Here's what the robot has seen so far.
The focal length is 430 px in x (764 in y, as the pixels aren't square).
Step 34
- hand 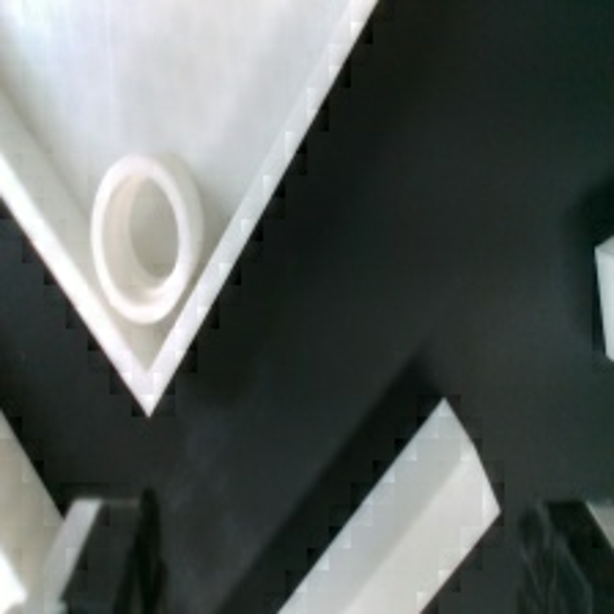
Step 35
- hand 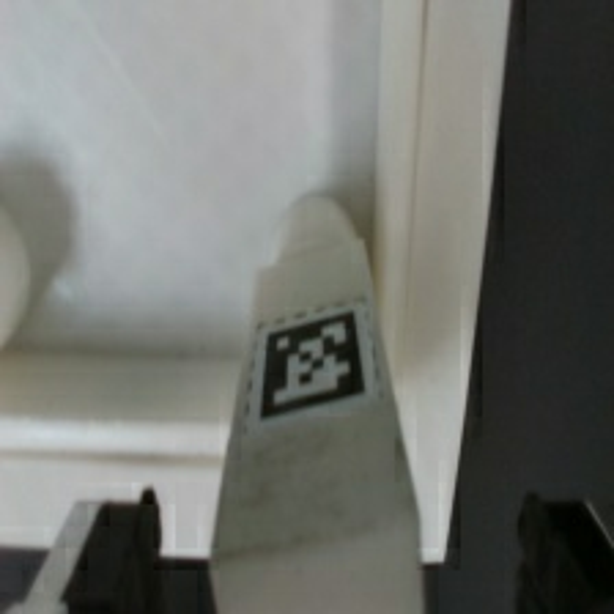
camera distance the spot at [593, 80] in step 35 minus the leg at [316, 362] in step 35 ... 52 mm
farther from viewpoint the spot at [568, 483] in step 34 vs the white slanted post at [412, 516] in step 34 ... the spot at [568, 483] in step 34
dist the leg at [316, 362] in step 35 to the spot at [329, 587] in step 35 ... 29 mm
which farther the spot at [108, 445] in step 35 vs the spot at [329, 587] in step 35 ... the spot at [108, 445] in step 35
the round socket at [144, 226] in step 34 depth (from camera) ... 170 mm
